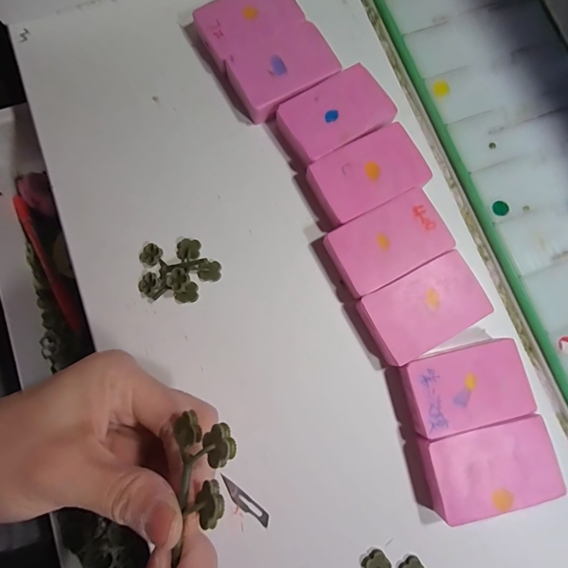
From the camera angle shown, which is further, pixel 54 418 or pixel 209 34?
pixel 209 34

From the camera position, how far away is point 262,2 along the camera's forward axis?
0.243 meters

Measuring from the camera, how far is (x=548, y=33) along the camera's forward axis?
0.856 ft

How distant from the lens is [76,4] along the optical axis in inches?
10.04

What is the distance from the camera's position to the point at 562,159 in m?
0.241

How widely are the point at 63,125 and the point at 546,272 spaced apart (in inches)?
13.11

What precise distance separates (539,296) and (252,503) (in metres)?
0.219

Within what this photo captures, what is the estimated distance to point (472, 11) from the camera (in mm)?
261

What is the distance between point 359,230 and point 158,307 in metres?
0.135

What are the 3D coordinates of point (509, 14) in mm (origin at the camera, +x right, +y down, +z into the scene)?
(168, -200, 262)

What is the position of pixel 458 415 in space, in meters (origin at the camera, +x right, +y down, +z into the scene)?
(0.099, 0.074, 0.200)

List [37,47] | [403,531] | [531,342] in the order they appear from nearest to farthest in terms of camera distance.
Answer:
[403,531], [531,342], [37,47]

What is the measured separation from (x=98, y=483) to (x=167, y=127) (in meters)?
0.223

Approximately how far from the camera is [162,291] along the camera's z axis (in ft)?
0.713

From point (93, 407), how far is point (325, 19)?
297 millimetres

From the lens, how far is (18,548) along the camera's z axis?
0.254 metres

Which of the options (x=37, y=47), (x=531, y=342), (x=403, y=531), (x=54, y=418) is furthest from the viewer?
(x=37, y=47)

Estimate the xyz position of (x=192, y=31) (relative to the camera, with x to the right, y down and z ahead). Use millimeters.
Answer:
(-66, -182, 254)

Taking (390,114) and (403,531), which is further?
(390,114)

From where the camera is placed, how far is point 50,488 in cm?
12.2

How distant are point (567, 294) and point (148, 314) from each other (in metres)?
0.267

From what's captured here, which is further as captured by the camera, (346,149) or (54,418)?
(346,149)

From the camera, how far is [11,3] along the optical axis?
0.240 meters
